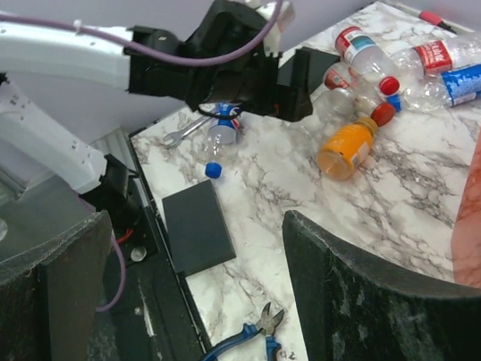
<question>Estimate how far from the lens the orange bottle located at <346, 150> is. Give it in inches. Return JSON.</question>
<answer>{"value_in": 21.7}</answer>
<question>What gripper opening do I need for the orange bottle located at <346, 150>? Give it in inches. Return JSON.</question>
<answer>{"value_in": 2.4}</answer>
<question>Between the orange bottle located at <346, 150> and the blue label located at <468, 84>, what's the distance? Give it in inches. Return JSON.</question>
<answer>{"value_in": 9.6}</answer>
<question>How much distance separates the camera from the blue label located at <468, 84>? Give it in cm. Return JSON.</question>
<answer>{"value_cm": 57.6}</answer>
